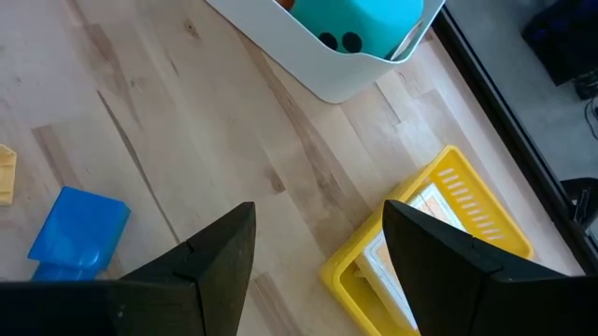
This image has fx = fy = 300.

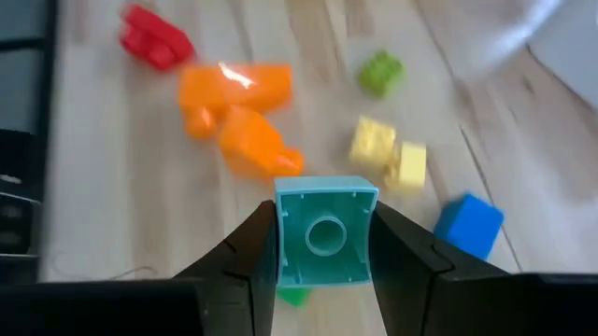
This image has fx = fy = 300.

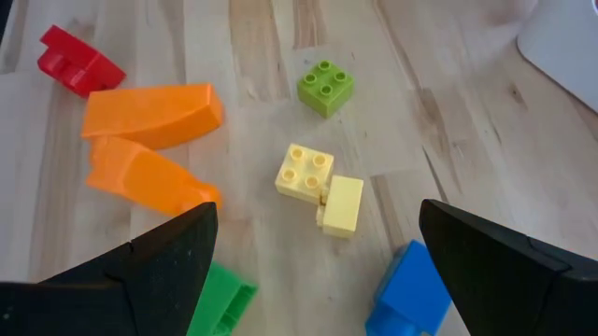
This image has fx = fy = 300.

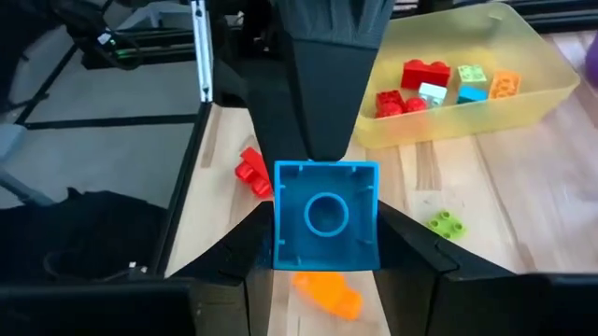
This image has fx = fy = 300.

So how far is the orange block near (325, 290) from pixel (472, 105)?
10.1 in
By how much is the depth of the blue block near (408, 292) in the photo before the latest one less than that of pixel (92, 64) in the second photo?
5.3 in
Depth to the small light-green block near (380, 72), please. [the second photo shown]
10.8 in
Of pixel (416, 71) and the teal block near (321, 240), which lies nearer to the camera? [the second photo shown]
The teal block near (321, 240)
